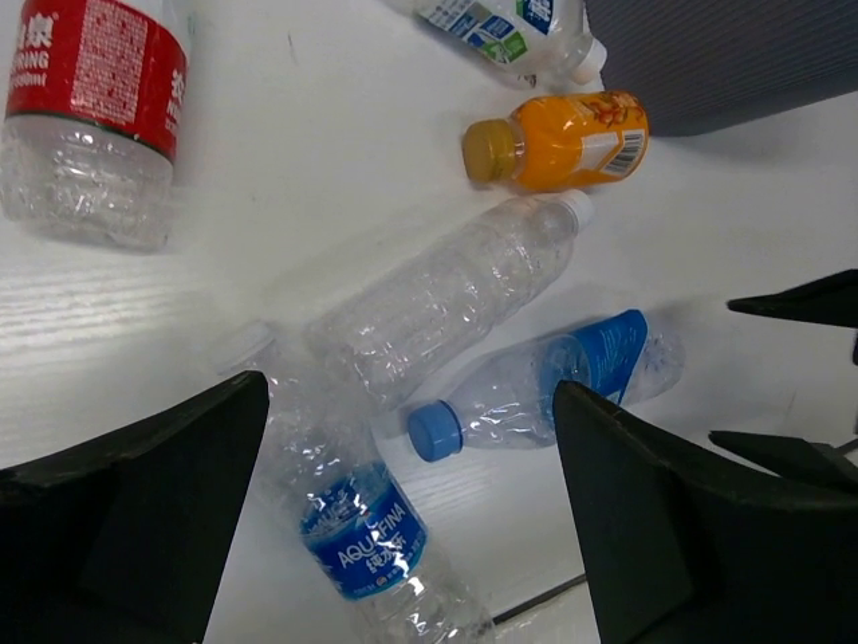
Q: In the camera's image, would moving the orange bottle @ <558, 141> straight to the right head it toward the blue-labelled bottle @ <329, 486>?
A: No.
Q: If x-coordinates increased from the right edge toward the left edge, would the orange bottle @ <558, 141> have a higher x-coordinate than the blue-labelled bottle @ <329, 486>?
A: No.
